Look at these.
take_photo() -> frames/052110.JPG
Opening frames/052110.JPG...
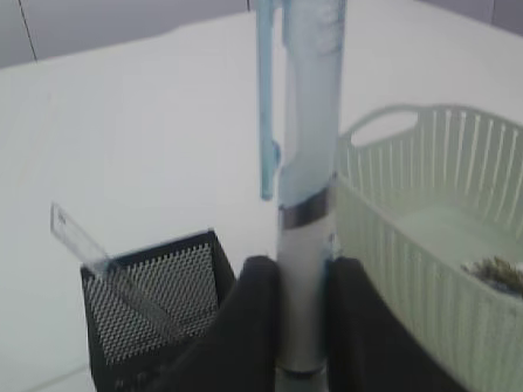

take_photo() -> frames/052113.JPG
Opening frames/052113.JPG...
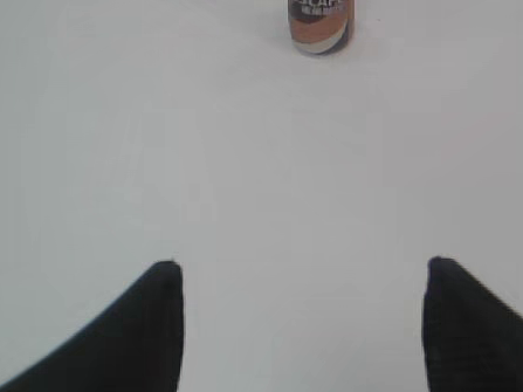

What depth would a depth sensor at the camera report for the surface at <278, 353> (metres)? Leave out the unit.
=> 0.360
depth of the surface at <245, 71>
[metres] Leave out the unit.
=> 0.498
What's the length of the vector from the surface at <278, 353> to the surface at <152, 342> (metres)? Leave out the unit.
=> 0.270
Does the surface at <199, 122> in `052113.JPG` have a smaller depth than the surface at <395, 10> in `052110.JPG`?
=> Yes.
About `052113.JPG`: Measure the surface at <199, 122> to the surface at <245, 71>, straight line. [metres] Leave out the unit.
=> 0.066
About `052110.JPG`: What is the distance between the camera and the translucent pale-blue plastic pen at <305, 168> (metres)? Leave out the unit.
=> 0.102
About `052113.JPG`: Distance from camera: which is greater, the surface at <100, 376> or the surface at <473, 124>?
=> surface at <473, 124>
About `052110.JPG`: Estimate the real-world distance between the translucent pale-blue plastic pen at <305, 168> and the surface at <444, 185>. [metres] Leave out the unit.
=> 0.422
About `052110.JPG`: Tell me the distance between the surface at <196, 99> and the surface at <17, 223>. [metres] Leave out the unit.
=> 0.273
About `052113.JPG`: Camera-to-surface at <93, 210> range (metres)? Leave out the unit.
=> 0.432
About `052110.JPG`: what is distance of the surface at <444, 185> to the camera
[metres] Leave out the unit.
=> 0.495
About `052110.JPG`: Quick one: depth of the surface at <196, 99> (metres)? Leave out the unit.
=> 0.721
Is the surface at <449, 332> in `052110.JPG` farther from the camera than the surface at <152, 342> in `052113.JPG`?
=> Yes.
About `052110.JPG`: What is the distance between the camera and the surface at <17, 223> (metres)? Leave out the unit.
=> 0.534
